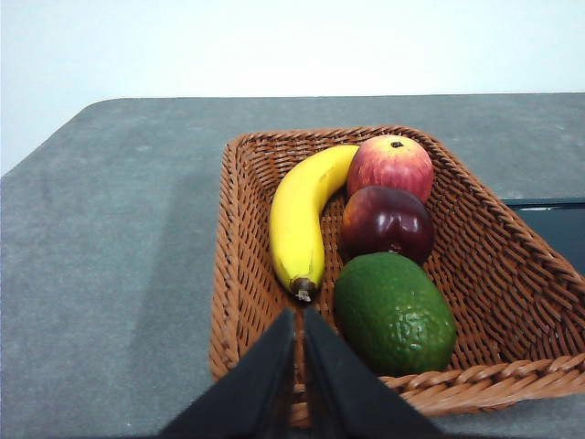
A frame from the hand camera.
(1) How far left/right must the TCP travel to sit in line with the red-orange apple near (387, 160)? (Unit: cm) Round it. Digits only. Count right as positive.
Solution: +7
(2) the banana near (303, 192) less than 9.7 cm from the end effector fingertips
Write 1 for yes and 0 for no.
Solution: 0
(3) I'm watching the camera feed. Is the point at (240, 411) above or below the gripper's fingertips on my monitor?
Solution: below
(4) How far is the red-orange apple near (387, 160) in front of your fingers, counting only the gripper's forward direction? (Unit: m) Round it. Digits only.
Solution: 0.21
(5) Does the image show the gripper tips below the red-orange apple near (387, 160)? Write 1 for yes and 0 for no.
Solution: 1
